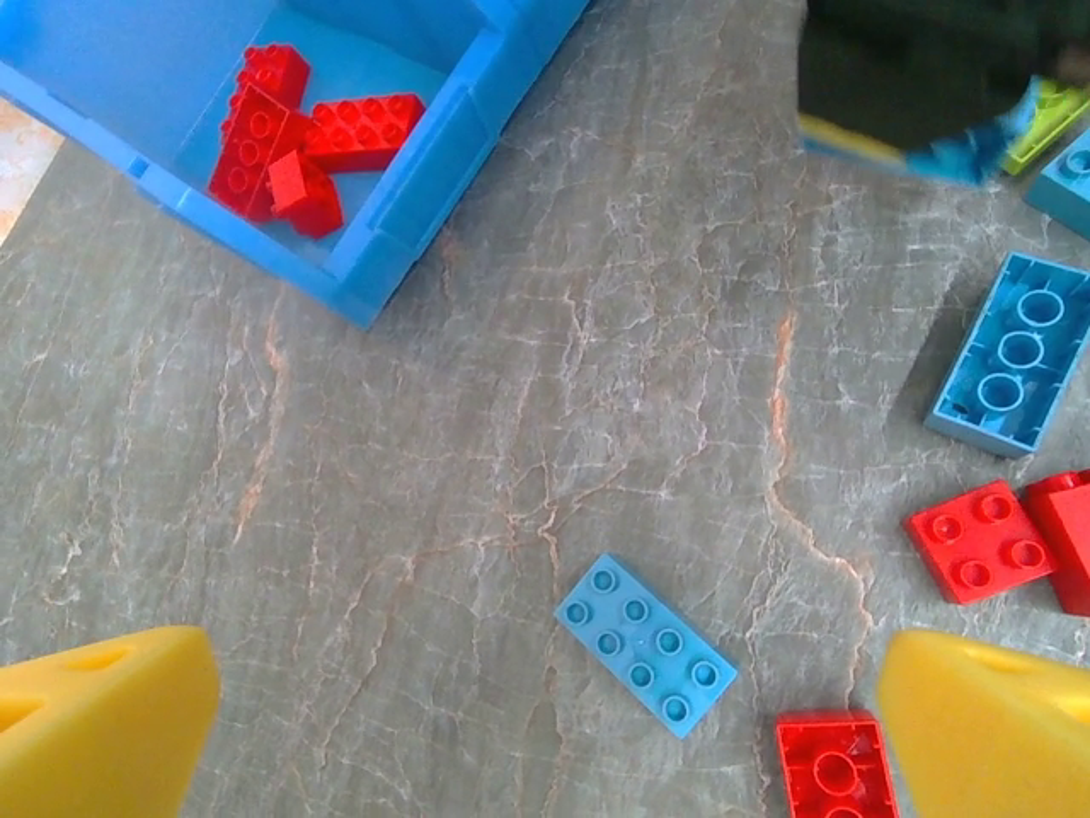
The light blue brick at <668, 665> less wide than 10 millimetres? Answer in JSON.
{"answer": false}
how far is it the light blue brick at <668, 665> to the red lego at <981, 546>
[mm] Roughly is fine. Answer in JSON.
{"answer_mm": 111}
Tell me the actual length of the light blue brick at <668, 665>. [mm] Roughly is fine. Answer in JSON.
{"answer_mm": 63}
